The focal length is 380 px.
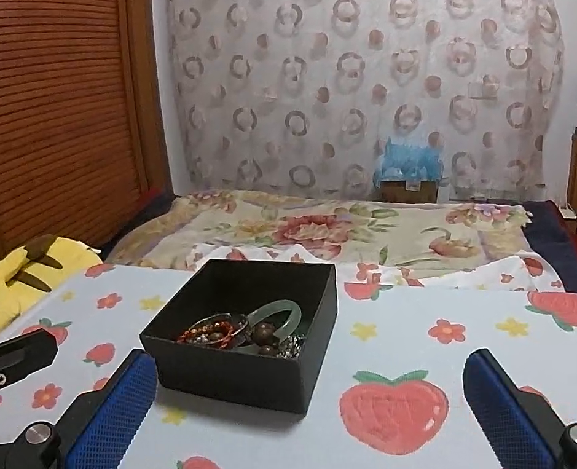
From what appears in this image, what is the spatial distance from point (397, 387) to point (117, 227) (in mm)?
1230

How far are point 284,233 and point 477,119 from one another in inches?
52.17

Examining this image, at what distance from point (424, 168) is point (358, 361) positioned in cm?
183.3

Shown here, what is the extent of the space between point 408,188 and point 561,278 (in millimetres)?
1122

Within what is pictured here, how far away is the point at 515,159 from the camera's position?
5.926ft

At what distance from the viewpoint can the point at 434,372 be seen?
27.2cm

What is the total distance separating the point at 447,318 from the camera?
1.089 feet

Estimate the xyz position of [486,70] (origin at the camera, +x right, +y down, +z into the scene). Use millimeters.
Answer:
(1048, -899, 1702)

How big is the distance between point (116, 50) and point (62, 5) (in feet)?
1.026

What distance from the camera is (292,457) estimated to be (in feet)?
0.718

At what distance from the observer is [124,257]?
1058 mm

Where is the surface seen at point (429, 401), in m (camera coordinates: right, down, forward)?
(0.103, 0.123, 0.245)

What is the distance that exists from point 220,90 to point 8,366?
2268 millimetres

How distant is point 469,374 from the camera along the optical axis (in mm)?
97

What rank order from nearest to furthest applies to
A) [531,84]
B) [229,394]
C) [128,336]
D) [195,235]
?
[229,394] → [128,336] → [195,235] → [531,84]

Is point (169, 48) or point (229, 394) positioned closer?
point (229, 394)

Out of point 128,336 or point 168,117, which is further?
point 168,117

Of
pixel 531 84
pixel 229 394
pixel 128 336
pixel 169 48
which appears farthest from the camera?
pixel 169 48

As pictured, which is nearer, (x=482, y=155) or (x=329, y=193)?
(x=482, y=155)

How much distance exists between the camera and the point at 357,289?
397 mm

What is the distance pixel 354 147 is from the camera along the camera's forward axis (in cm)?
210.8

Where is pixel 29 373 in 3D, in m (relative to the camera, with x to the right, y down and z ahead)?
(-0.119, 0.061, 0.134)

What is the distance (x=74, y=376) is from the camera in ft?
0.997
